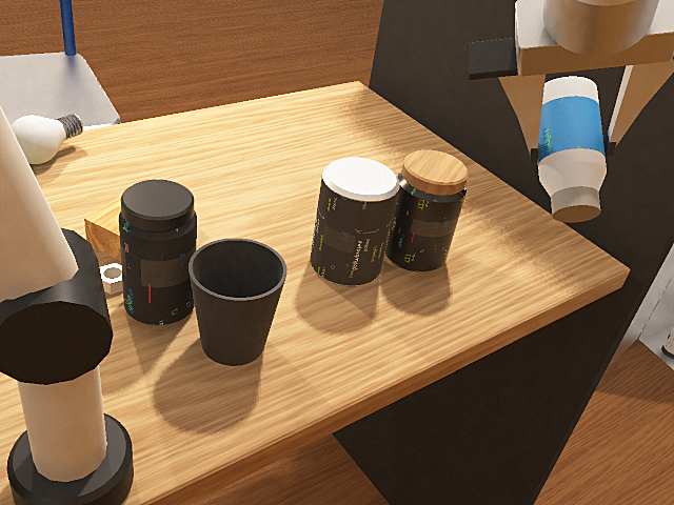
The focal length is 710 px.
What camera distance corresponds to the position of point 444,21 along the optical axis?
967mm

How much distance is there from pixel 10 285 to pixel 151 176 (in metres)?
0.48

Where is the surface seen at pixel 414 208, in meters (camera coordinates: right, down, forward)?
(0.075, -0.043, 0.689)

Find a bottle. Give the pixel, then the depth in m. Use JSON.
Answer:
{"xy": [572, 148], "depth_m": 0.453}

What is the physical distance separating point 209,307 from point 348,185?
0.18 metres

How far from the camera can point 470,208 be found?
33.50 inches

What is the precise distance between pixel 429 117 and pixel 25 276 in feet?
2.56

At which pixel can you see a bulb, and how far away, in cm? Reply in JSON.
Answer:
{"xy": [44, 135], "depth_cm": 77.1}

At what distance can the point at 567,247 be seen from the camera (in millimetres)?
813

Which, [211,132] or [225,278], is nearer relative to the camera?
[225,278]

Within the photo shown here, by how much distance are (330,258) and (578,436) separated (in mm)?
1217

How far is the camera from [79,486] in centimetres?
45.6

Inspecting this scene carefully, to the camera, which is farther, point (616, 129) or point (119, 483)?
point (119, 483)

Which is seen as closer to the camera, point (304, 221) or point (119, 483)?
point (119, 483)

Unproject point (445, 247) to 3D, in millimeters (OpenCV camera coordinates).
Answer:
(112, -5, 725)

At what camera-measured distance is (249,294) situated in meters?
0.62

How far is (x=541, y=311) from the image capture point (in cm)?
71.7

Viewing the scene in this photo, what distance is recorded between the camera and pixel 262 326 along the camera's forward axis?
579 mm

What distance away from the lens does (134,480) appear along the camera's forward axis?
504 mm

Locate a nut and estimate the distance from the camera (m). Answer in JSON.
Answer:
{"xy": [112, 278], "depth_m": 0.667}

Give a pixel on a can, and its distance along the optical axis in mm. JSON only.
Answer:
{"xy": [353, 220], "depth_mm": 651}
